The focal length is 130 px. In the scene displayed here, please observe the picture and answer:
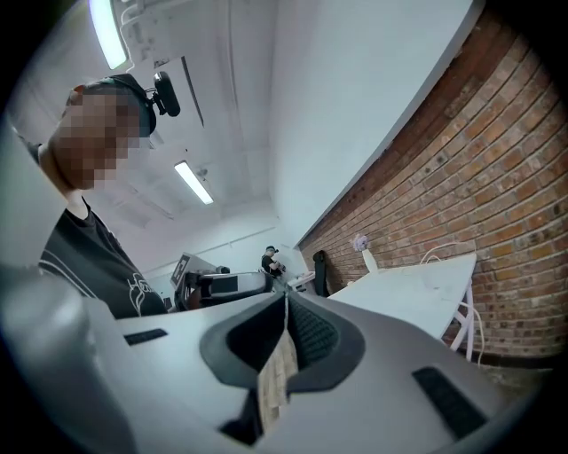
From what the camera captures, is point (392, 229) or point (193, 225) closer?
point (392, 229)

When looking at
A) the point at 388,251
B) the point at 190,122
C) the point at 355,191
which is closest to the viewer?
the point at 388,251

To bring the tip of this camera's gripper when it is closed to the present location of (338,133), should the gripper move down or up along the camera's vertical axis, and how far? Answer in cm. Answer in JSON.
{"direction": "up", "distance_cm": 67.3}

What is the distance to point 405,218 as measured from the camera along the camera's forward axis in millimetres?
645

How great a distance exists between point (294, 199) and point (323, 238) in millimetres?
727

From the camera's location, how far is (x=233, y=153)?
7.114 feet

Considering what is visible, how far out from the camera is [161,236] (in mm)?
2999

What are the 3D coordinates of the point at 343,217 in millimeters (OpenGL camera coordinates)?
(590, 86, -1268)

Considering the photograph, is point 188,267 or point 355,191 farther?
point 355,191

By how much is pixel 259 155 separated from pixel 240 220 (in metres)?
1.71

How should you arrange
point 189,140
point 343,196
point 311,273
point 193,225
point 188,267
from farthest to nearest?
point 193,225, point 311,273, point 189,140, point 343,196, point 188,267

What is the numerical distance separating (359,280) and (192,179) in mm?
2669

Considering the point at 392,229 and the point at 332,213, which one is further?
the point at 332,213

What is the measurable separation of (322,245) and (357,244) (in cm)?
100.9

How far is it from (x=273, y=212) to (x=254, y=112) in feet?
7.79

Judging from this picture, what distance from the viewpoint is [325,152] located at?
965 mm

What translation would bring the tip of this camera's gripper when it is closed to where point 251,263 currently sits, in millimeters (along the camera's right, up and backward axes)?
(-752, -834, -2936)

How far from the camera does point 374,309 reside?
489mm

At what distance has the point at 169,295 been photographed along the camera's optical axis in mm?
2596

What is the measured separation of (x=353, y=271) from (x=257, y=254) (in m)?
2.28

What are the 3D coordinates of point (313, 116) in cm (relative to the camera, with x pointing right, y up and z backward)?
(24.4, 89.5, -89.7)

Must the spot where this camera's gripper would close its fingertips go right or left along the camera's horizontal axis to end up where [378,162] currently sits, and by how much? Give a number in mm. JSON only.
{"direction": "right", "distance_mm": 609}

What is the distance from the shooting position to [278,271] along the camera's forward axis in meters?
2.97

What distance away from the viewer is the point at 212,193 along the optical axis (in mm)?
2920

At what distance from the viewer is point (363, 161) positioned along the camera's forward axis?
0.67 meters

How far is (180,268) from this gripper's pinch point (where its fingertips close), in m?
0.19

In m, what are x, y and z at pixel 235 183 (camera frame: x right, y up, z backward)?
(-1.112, 0.978, -2.915)
